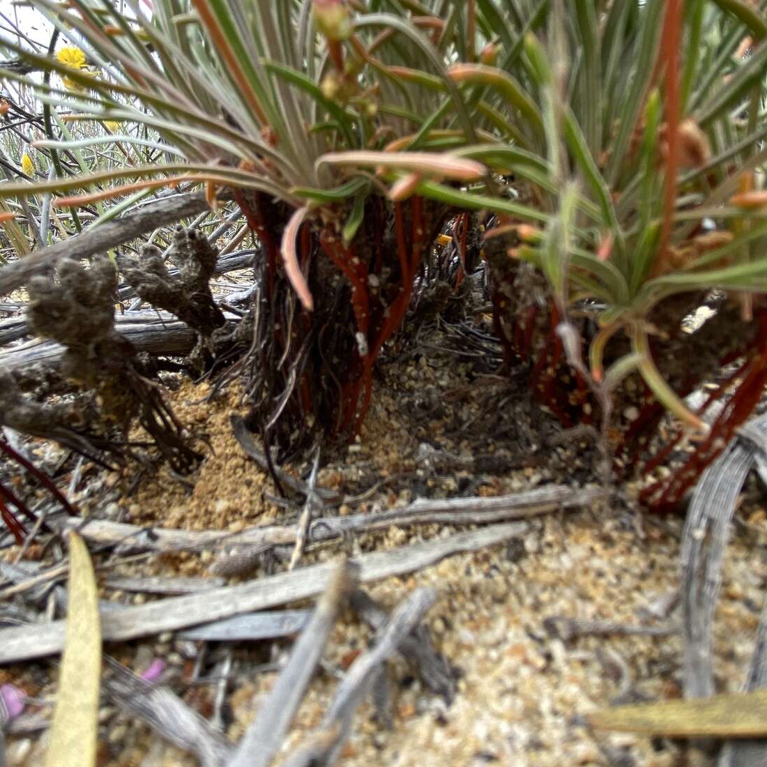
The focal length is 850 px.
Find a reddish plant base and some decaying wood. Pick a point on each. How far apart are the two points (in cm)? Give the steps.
Reddish plant base: at (676, 363), depth ~ 10.8 cm
Decaying wood: at (344, 524), depth ~ 12.4 cm
Gap across the image ~ 4.9 cm
Depth gap = 12.4 - 10.8 = 1.6 cm
Distance = sqrt(gap across the image**2 + depth gap**2) = sqrt(4.9**2 + 1.6**2) = 5.2 cm
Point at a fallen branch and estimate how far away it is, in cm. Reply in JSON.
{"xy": [55, 254], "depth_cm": 14.0}
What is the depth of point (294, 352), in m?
0.136
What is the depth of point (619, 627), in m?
0.102
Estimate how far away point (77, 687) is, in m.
0.100
